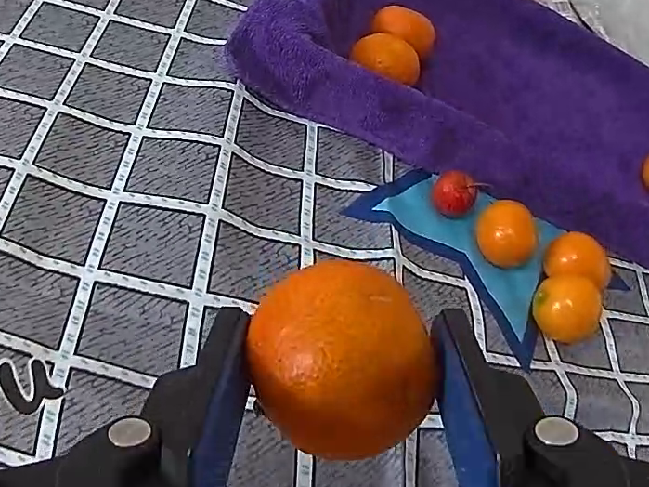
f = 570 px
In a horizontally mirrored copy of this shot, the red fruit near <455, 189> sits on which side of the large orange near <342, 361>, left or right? left
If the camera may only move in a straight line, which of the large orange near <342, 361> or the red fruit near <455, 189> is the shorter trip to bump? the large orange
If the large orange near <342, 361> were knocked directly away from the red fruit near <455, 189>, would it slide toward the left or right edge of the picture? left
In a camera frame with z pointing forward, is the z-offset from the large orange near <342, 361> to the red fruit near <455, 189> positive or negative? positive
